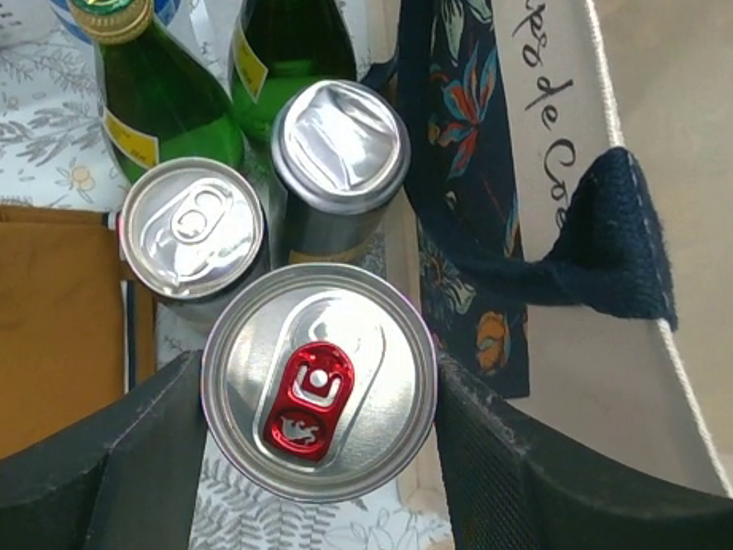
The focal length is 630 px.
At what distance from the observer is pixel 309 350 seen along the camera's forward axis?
131mm

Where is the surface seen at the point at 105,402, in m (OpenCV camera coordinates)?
(-0.143, 0.070, 0.330)

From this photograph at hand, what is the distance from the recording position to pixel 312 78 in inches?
11.34

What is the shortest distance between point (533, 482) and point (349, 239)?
20.6 centimetres

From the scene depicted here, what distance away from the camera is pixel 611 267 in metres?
0.132

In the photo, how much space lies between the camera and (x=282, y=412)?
0.130 m

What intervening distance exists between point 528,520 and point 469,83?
0.673ft

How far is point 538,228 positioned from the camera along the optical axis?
0.187 meters

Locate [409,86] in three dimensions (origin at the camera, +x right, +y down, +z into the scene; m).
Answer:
(0.019, -0.084, 0.284)

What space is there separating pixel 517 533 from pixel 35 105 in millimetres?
407

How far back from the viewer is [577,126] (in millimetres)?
156

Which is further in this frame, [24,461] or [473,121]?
[473,121]

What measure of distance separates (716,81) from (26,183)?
15.35 inches

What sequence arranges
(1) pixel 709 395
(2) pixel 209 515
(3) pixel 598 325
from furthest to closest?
(2) pixel 209 515, (1) pixel 709 395, (3) pixel 598 325

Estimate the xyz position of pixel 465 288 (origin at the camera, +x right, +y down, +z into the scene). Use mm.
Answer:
(41, 6, 263)

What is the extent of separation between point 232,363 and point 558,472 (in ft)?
0.243

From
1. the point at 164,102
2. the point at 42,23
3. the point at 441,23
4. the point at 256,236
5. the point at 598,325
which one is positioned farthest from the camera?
the point at 42,23

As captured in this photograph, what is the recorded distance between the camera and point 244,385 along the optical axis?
0.132 m

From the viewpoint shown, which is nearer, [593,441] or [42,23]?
[593,441]

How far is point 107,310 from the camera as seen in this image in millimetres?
336

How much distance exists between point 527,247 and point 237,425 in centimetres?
10.8

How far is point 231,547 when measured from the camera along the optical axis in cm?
34.1
